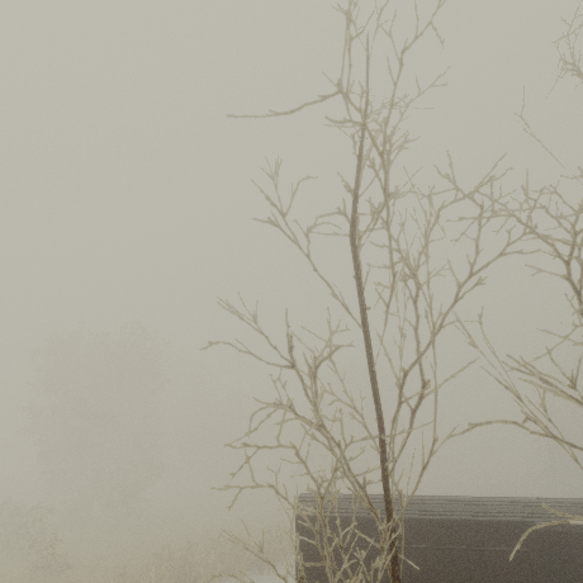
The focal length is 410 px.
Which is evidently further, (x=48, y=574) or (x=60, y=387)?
(x=60, y=387)

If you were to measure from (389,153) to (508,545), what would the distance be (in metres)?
9.54

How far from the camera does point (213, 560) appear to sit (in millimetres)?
21612

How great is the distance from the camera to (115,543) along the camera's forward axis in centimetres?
2647

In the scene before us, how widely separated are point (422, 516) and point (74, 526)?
3275 centimetres

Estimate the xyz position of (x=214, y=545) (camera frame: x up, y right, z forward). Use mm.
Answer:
(-14400, -4396, 22594)

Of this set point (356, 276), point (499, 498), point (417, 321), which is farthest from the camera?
point (499, 498)

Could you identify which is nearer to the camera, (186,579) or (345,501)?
(345,501)

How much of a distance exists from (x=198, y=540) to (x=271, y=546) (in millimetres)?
7303

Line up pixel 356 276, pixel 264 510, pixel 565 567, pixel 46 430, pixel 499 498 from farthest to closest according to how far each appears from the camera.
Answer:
pixel 264 510 > pixel 46 430 > pixel 499 498 > pixel 565 567 > pixel 356 276

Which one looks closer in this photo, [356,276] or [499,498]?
[356,276]

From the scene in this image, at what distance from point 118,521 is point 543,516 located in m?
33.0

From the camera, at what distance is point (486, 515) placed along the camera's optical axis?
9852mm

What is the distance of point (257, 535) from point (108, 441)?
16.9m
